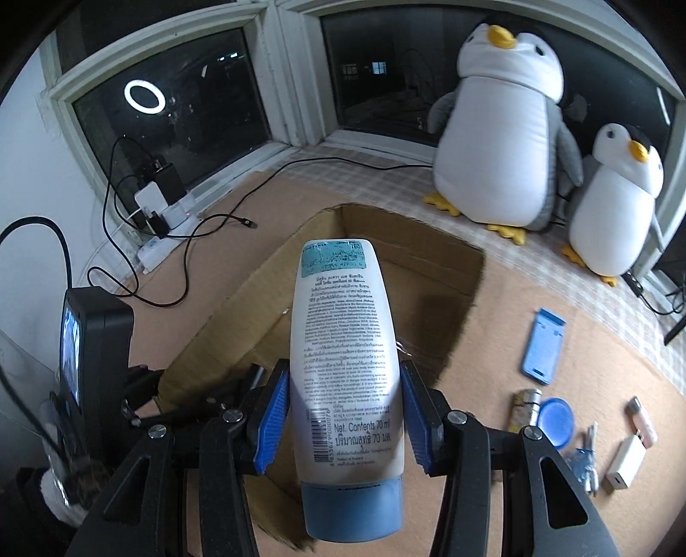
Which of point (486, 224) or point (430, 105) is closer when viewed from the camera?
point (486, 224)

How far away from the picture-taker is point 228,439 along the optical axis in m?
0.064

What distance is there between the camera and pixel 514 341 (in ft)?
0.699

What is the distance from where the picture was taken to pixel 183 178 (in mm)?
410

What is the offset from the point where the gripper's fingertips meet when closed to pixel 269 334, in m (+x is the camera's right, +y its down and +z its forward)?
(-0.074, 0.000, 0.119)

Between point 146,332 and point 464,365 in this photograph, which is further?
point 146,332

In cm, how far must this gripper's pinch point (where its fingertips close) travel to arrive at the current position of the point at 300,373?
3.4

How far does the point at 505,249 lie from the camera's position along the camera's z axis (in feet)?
0.926

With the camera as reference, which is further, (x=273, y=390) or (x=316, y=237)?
(x=316, y=237)

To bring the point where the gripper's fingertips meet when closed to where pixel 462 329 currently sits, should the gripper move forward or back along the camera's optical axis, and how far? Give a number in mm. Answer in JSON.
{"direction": "forward", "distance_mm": 35}

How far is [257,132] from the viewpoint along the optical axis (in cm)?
48.2

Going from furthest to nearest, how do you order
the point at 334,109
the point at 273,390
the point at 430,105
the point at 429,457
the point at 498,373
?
the point at 334,109, the point at 430,105, the point at 498,373, the point at 273,390, the point at 429,457

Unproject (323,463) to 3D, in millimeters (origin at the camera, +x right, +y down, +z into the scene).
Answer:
(-8, 61, 84)

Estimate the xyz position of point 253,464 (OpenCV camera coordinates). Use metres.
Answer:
(-0.026, 0.047, 0.060)

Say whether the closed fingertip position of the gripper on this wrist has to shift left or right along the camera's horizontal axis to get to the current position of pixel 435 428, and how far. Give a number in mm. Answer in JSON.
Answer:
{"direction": "right", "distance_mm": 27}

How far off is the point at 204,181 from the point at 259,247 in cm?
25.8

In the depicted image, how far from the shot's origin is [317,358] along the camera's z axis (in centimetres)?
10.1

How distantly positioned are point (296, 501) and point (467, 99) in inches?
17.00

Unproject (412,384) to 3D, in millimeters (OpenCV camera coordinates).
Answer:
(26, 33, 94)

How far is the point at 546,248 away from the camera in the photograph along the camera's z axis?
27.5cm

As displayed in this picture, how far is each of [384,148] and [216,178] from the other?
1.107 feet

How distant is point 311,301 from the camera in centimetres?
11.3

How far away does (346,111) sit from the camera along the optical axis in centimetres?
47.4

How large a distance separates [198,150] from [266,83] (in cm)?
19.8

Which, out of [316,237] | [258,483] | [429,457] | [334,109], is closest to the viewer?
[429,457]

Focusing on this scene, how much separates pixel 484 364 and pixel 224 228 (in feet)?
1.282

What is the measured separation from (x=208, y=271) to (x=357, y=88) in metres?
0.448
